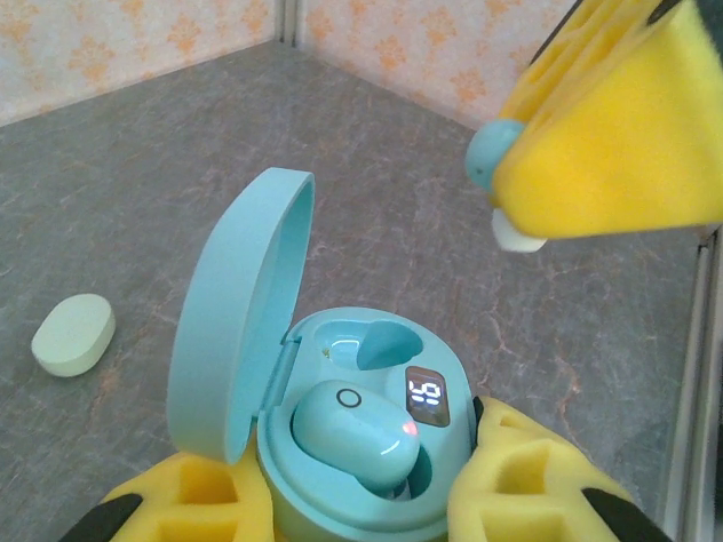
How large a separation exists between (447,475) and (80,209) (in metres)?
0.453

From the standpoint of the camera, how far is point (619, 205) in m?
0.078

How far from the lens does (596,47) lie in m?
0.081

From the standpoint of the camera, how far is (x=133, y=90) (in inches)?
22.70

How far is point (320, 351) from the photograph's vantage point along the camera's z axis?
0.094 meters

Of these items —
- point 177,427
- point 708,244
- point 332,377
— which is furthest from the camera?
point 708,244

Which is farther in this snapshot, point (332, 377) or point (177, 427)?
point (332, 377)

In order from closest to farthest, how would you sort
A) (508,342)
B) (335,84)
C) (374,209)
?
1. (508,342)
2. (374,209)
3. (335,84)

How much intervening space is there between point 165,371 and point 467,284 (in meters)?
0.276

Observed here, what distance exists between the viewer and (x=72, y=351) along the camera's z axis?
0.296m

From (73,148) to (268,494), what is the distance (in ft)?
1.758

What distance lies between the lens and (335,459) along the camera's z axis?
0.225 ft

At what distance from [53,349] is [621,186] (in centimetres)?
33.7

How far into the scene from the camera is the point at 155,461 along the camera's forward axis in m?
0.280

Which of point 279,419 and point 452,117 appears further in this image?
point 452,117

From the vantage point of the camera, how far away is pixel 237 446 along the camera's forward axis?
0.069 meters

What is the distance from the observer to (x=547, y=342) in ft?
1.320

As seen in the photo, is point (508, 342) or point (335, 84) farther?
point (335, 84)

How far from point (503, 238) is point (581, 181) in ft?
0.064

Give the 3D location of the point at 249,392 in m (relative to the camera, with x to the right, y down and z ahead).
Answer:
(-0.019, 0.021, 0.076)

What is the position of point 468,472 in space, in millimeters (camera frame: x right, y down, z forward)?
(15, 29, 64)

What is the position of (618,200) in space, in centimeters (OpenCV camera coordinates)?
(4.4, -1.2, 7.8)

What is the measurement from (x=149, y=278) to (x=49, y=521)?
0.186 m
